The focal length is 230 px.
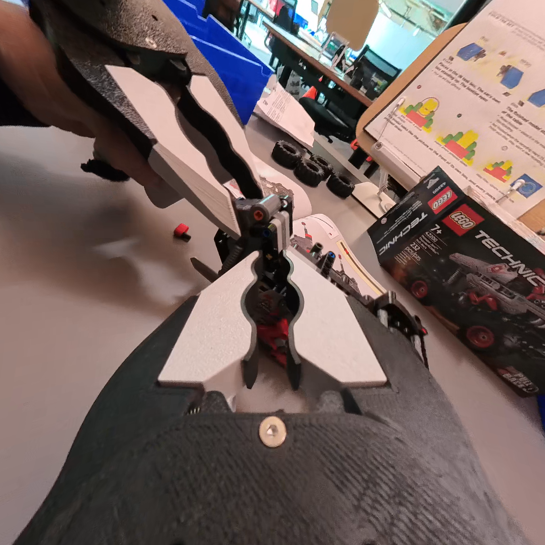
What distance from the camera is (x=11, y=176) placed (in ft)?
0.617

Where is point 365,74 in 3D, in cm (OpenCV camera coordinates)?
(79.3, -169.2, 195.2)

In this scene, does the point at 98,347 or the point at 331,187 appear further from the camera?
the point at 331,187

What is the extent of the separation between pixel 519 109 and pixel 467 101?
0.069 m

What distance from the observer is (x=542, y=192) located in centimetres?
33.8

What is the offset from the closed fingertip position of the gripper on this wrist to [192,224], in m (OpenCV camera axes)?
(-0.085, -0.037, 0.093)

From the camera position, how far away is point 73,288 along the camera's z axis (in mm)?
160

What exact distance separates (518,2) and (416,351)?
57.5cm

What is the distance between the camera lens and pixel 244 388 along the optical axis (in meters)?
0.170

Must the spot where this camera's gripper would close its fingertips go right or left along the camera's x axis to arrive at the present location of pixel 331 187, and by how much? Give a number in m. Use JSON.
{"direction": "right", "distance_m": 0.120}

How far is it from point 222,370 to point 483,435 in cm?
33.5

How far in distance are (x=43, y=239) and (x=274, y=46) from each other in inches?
99.01

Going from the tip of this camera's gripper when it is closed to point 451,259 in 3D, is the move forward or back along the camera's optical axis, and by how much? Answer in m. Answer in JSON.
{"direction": "forward", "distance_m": 0.156}

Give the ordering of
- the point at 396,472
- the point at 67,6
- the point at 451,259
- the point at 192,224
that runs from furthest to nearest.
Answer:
the point at 451,259 > the point at 192,224 > the point at 67,6 > the point at 396,472

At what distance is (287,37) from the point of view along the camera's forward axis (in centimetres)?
170.1

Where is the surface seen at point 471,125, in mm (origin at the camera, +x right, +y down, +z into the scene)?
(322, -237, 369)

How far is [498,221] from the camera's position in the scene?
0.877ft

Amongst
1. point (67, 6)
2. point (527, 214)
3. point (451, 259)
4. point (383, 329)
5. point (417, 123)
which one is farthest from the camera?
point (417, 123)

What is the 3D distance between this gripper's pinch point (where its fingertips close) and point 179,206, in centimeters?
15.5

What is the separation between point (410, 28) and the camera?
4.287m

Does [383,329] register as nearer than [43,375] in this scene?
Yes

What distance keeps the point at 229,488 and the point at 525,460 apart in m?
0.392

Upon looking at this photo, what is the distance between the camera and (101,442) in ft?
0.168

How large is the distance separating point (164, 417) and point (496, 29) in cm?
63.6

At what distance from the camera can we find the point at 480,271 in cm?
29.3

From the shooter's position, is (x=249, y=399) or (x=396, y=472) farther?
(x=249, y=399)

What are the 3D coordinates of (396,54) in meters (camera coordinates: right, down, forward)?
(2.411, -4.255, 4.460)
